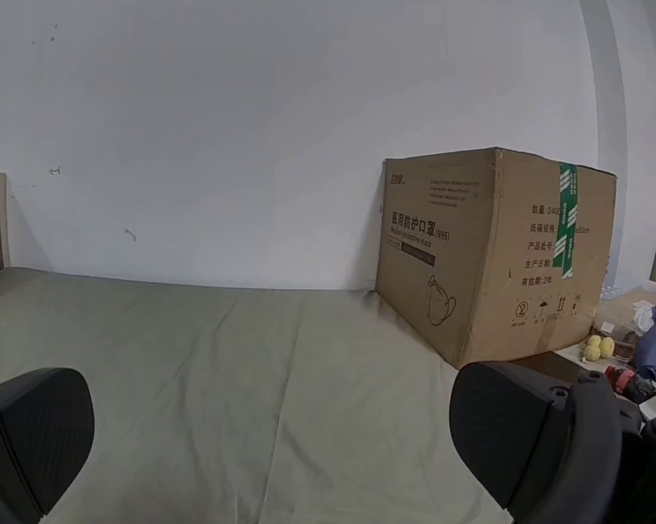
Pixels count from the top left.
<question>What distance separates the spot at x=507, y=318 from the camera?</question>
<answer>71.0 centimetres</answer>
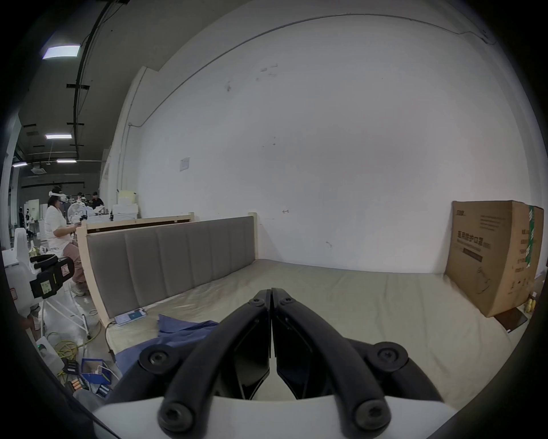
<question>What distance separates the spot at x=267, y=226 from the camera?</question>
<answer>131.0 centimetres</answer>
